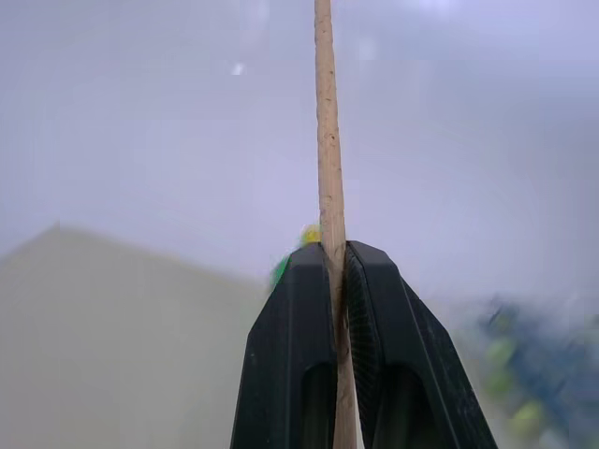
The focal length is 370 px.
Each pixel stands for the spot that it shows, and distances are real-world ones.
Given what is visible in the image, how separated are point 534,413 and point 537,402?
14 millimetres

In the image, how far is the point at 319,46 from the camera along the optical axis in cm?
11.6

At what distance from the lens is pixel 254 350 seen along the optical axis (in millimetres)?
64

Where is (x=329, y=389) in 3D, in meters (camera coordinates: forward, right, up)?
(0.061, 0.005, -0.027)

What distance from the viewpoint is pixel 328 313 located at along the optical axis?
6.6 centimetres

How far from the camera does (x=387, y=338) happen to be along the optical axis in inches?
2.47

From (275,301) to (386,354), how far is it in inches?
0.86

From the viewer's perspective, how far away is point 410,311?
6.8 cm

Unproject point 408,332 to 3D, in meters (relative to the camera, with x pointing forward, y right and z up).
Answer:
(0.064, 0.019, -0.018)

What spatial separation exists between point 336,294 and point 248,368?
0.109ft

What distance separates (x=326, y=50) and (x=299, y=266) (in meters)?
0.073

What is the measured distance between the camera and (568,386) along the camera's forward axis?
1.403 ft

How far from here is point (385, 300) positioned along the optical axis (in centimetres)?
6.9

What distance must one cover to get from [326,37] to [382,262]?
3.07 inches

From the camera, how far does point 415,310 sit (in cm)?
6.9

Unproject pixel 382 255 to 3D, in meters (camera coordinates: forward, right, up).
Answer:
(0.082, 0.018, -0.007)

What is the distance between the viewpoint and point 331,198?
0.098m
